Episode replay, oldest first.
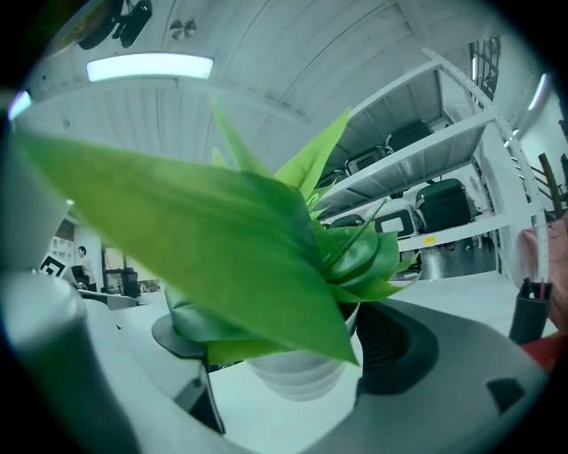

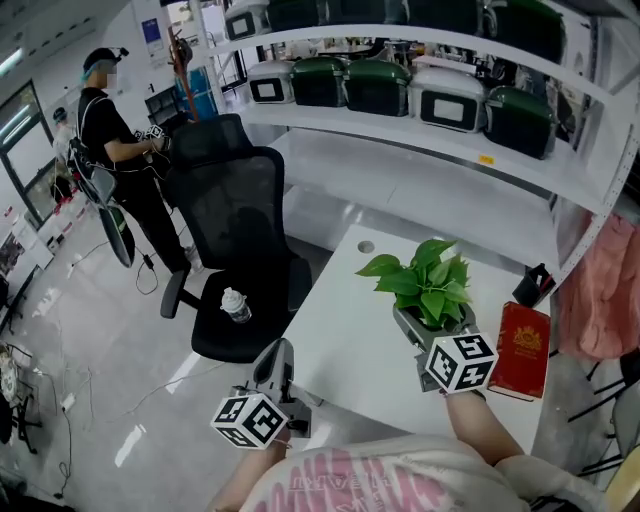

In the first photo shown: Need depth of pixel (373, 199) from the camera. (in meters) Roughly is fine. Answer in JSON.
{"estimate_m": 1.16}
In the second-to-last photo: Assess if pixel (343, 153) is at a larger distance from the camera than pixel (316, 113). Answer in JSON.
{"estimate": false}
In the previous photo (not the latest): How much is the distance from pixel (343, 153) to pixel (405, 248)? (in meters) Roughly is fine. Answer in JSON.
{"estimate_m": 0.99}
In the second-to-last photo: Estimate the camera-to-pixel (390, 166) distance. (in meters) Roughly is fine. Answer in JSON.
{"estimate_m": 0.57}
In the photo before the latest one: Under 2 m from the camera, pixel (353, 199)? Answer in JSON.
{"estimate": true}
